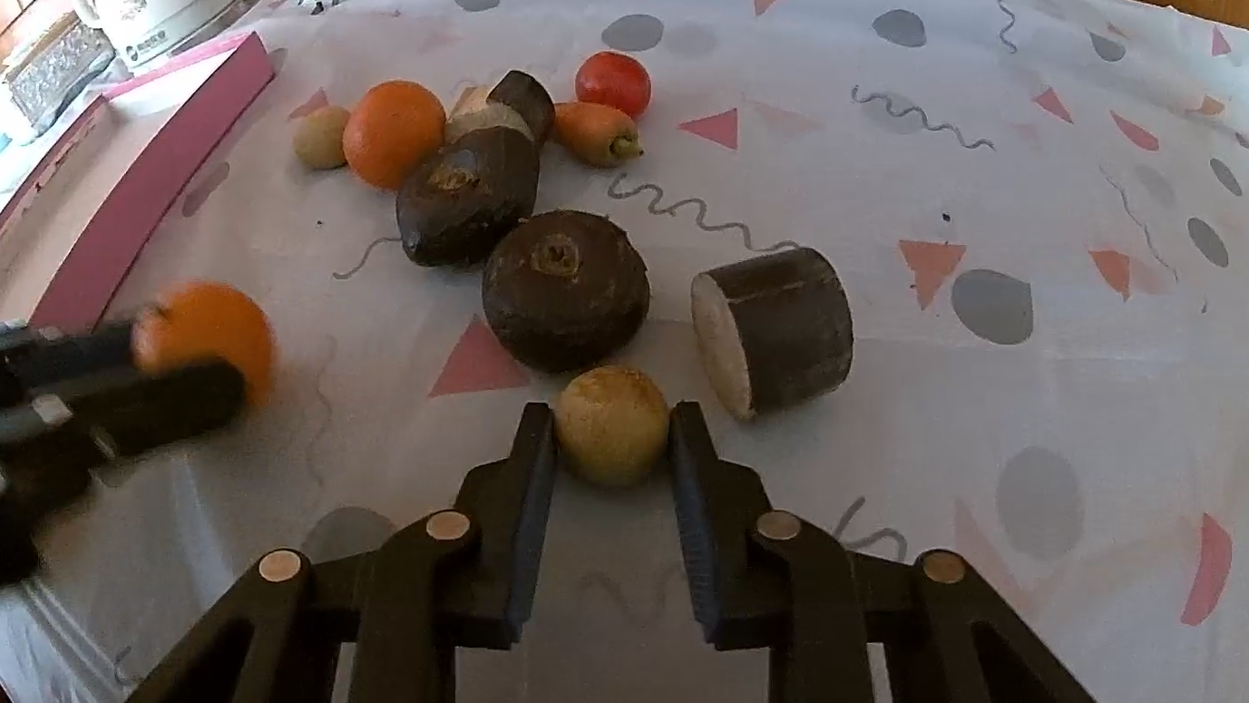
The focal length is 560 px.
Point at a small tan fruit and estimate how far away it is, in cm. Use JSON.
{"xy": [611, 424], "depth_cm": 10.8}
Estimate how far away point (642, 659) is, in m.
0.09
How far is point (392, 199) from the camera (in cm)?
19.0
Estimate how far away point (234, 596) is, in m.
0.06
